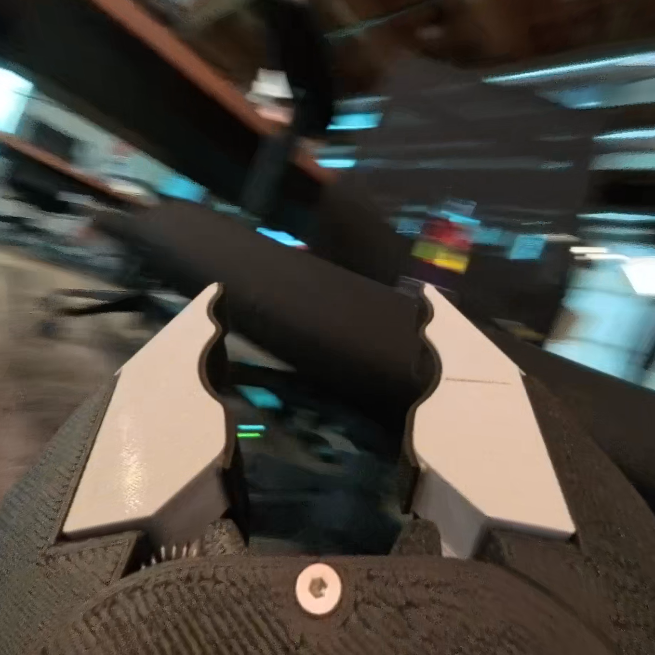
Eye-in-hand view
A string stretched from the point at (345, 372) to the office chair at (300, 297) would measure 5.4 cm.
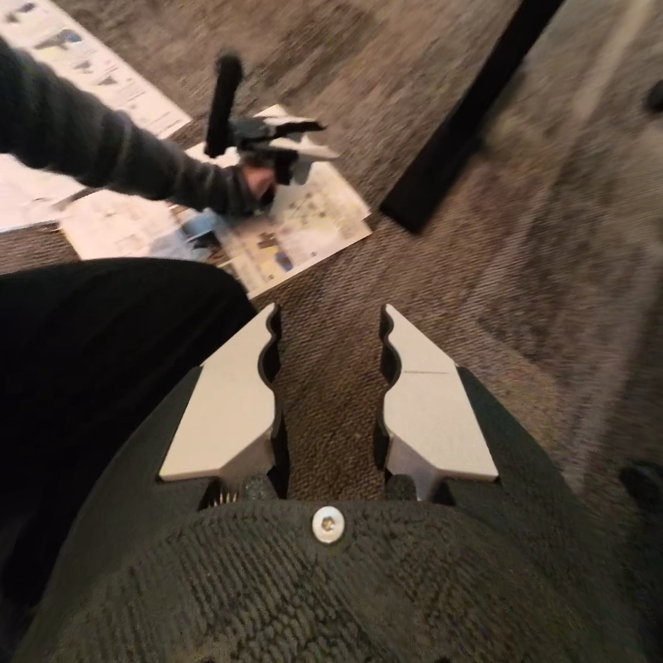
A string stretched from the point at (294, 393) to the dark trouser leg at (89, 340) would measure 26.2 cm.
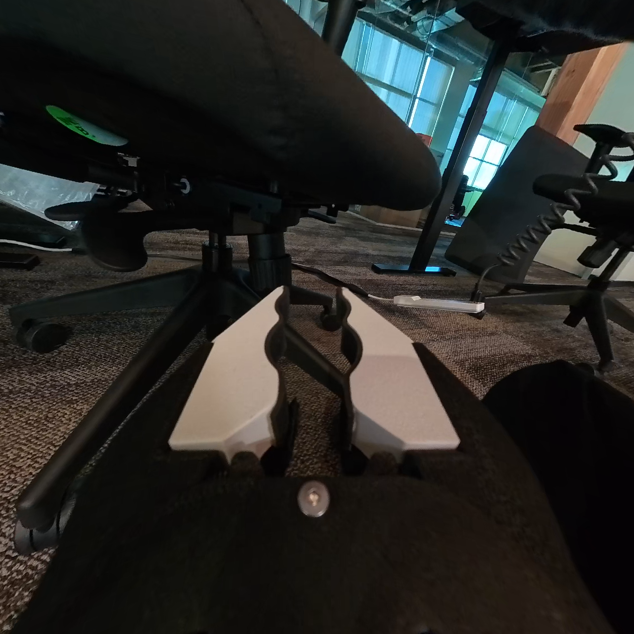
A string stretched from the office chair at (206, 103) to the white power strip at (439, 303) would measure 79.8 cm.
